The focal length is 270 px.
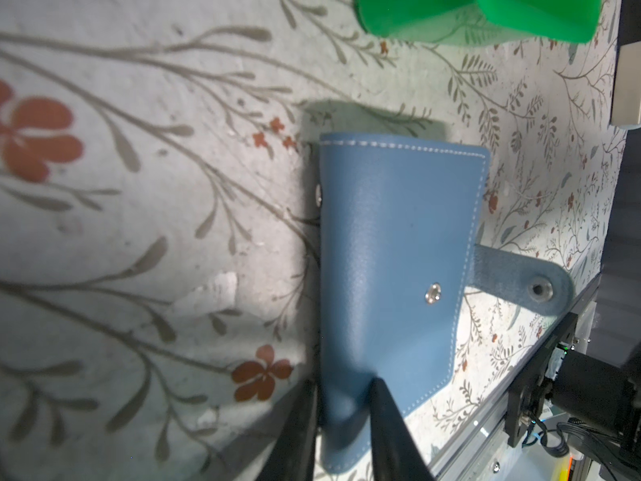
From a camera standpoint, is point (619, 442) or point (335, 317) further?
point (619, 442)

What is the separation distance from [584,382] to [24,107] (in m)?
0.410

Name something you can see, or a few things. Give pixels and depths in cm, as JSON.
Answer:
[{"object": "card holder", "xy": [394, 249], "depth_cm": 8.3}]

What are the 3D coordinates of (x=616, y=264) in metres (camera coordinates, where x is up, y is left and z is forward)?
(-0.040, -0.528, 0.437)

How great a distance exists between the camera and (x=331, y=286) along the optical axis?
78mm

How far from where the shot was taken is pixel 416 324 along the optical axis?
0.326ft

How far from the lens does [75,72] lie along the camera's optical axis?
0.173 ft

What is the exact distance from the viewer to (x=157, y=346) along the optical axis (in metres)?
0.068

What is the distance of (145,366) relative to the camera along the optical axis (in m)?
0.067

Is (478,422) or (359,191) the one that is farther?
(478,422)

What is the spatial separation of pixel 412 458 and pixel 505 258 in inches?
3.37

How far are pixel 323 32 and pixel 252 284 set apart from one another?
70 millimetres

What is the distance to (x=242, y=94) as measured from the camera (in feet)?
0.224

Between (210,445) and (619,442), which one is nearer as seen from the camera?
(210,445)

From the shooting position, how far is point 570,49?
187 millimetres

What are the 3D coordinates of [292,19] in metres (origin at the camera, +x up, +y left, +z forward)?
(0.054, 0.007, 0.072)

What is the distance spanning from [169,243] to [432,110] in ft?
0.350

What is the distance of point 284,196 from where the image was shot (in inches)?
3.12
